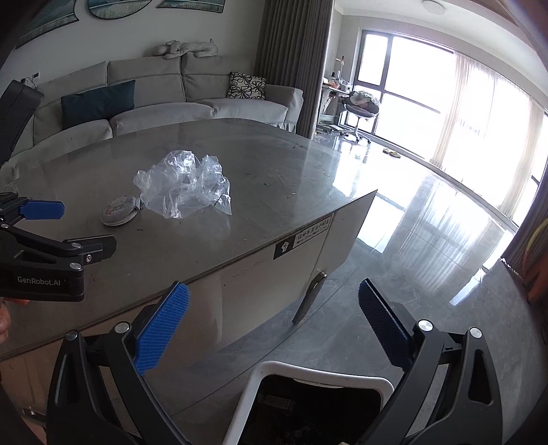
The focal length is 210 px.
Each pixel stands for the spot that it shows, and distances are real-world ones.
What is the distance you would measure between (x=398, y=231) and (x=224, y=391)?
3.677 feet

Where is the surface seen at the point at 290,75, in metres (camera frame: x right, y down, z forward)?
(0.188, -1.630, 1.871)

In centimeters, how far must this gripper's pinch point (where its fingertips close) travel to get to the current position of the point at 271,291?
18.6

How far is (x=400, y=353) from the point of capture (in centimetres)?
6.0

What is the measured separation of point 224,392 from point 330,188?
51.2 cm

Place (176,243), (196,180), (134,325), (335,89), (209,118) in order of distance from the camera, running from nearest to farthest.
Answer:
1. (134,325)
2. (176,243)
3. (196,180)
4. (209,118)
5. (335,89)

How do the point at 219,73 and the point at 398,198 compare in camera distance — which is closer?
the point at 398,198

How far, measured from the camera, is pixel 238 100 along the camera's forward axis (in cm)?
153.8

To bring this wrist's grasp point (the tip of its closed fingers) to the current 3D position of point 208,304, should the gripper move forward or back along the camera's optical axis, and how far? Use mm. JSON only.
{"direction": "forward", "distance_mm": 80}

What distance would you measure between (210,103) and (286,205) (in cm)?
150.0

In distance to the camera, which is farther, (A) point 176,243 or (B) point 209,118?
(B) point 209,118

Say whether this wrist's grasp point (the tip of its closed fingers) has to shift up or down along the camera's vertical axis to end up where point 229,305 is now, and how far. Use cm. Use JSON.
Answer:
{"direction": "down", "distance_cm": 6.3}

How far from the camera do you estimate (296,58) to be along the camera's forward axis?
68.24 inches

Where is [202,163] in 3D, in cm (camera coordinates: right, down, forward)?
(-8.3, -7.1, 22.7)

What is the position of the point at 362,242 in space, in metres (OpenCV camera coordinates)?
(0.411, 0.081, 0.918)

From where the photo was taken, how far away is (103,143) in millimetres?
455

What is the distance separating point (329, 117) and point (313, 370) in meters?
3.803

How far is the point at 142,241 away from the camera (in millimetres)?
190

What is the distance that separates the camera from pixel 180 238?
20.3 centimetres

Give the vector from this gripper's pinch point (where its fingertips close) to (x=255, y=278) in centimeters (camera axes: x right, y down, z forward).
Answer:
(-2.3, 2.7, 11.5)

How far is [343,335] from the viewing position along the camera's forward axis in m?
0.539

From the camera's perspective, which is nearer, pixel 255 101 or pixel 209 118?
pixel 209 118

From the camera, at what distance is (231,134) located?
1.820ft

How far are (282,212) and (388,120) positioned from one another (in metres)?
3.817

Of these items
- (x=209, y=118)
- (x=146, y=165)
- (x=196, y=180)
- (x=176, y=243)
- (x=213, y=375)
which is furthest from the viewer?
(x=209, y=118)

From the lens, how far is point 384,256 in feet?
2.804

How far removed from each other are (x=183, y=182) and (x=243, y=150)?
252mm
